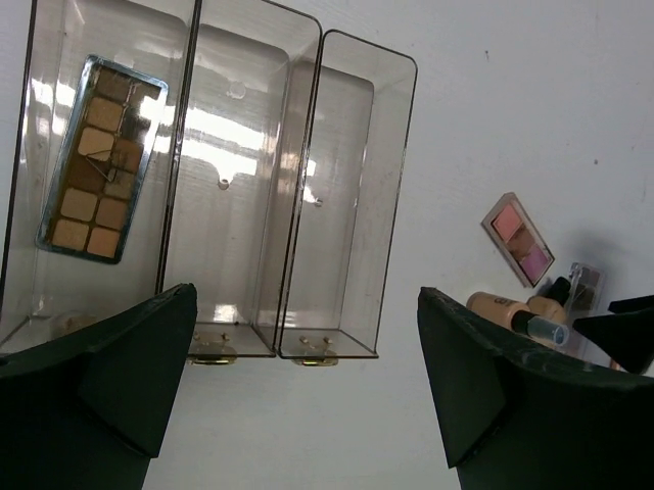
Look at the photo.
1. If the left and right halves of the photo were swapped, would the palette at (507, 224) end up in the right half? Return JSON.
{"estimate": "no"}
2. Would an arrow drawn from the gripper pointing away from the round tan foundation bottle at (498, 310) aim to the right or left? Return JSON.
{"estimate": "left"}
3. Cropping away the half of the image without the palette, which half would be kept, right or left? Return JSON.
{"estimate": "right"}
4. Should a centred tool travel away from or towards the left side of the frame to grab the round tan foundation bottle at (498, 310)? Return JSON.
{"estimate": "away from"}
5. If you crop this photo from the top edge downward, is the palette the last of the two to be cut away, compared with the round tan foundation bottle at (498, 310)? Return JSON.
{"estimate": "no"}
